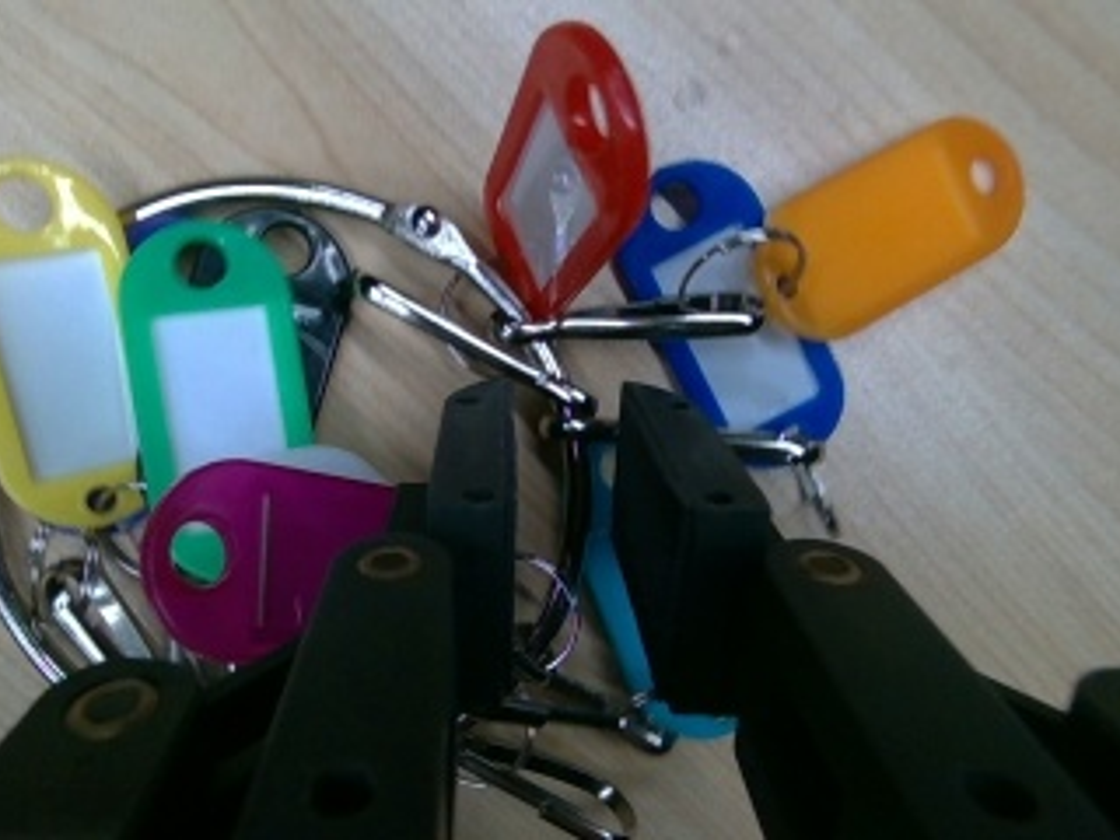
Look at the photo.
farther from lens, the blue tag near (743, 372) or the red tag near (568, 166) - The blue tag.
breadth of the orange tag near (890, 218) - 2.2cm.
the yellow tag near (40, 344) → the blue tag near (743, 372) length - 9.7cm.
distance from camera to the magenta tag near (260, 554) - 9.6cm.
